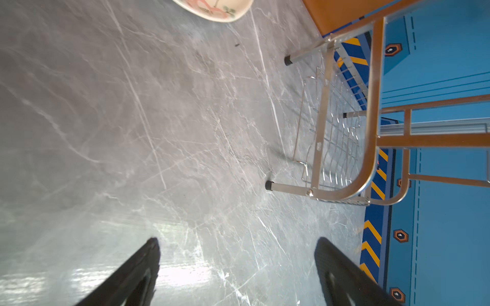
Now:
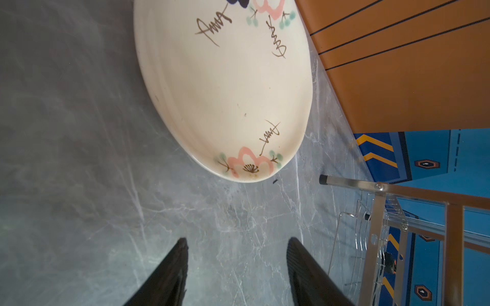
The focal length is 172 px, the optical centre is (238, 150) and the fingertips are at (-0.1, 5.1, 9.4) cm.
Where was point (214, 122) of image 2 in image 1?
out of view
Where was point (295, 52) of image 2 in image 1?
out of view
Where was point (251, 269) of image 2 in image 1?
[227, 113]
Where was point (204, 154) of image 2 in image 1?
out of view
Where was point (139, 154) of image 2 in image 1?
out of view
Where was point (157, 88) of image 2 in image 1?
out of view
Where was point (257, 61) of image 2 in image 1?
out of view
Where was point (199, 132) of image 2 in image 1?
out of view
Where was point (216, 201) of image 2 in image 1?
[182, 42]
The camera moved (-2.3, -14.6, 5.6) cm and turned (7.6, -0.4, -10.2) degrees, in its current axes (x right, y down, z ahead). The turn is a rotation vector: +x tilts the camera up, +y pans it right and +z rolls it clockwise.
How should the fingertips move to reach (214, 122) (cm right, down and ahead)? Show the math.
In image 1: out of view, so can't triangulate
Depth ≈ 15.0 cm
Right of the camera ≈ -2.2 cm
Down from the camera ≈ -2.3 cm
From the fingertips = (right, down, depth) − fingertips = (-2.2, -2.3, 15.0) − (-0.1, 5.1, 9.4) = (-2.1, -7.4, 5.6) cm
Between the fingers? no
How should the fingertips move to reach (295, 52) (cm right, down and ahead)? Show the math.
In image 1: out of view, so can't triangulate
Depth ≈ 21.2 cm
Right of the camera ≈ 7.0 cm
Down from the camera ≈ -11.3 cm
From the fingertips = (right, down, depth) − fingertips = (7.0, -11.3, 21.2) − (-0.1, 5.1, 9.4) = (7.1, -16.4, 11.8) cm
Between the fingers? no
